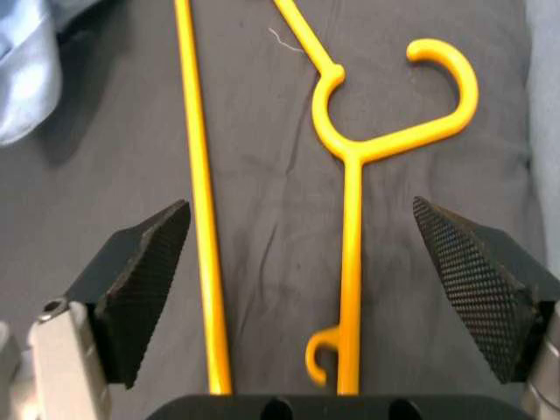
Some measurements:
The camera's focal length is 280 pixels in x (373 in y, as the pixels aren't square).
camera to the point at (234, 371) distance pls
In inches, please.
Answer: About 6.0 in.
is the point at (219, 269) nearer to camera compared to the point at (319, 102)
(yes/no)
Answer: yes
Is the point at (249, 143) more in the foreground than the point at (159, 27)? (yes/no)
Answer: yes
